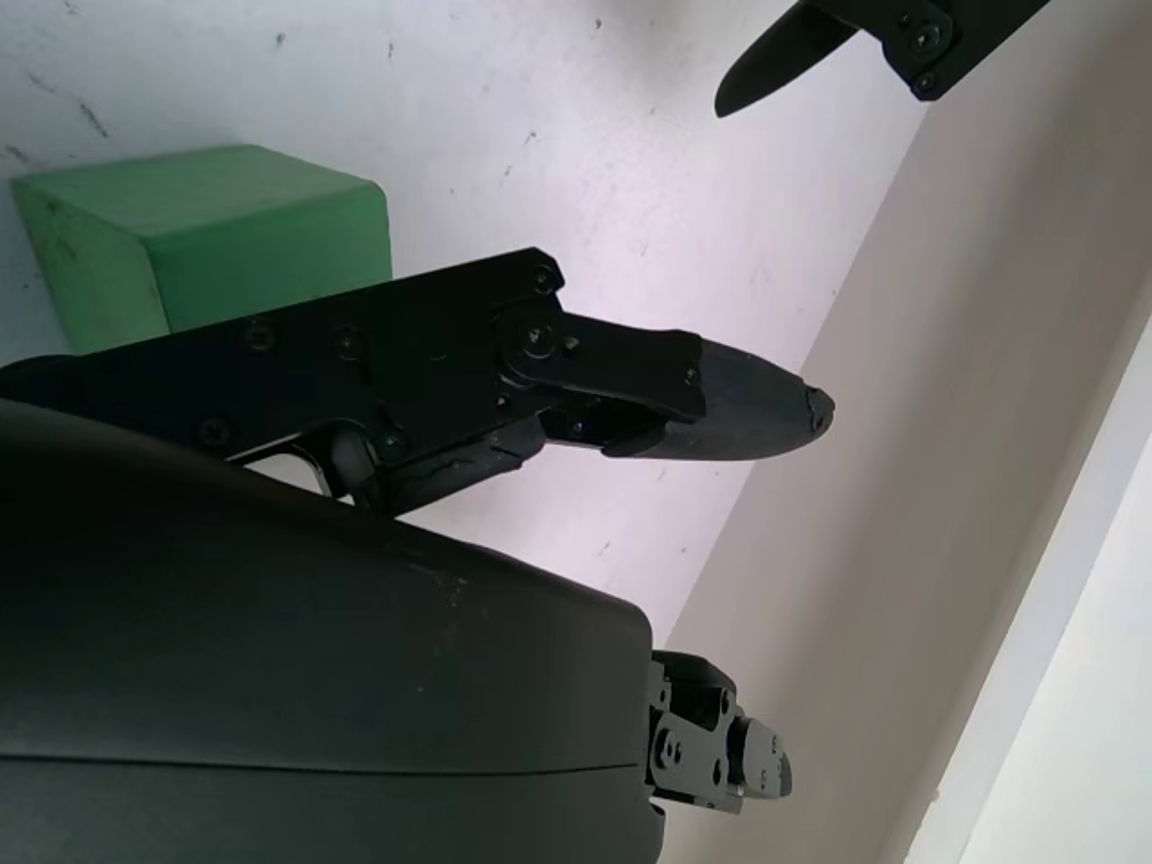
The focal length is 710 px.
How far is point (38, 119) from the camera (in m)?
0.131
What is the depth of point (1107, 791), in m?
0.646
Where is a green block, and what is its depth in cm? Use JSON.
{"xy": [215, 225], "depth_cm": 11.8}
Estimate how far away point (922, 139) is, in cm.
65.9
